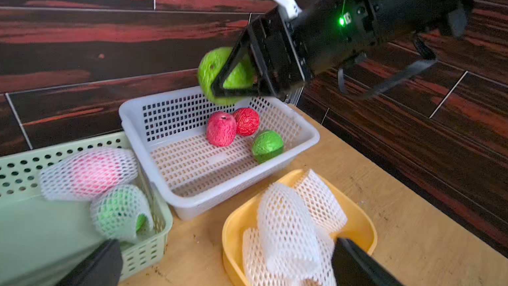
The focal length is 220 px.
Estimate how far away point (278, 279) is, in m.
0.29
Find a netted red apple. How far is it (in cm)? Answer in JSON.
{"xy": [89, 173], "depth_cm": 33.3}
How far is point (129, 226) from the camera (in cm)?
29.2
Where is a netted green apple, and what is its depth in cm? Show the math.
Pixel: (117, 213)
Opposite edges: (96, 230), (148, 202)
Apparent size = √((148 − 96)² + (230 − 202)²) = 59 px
Real size ≈ 7.9 cm
Depth = focal length × real size / apparent size = 220 × 7.9 / 59 = 29.5 cm
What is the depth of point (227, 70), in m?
0.22
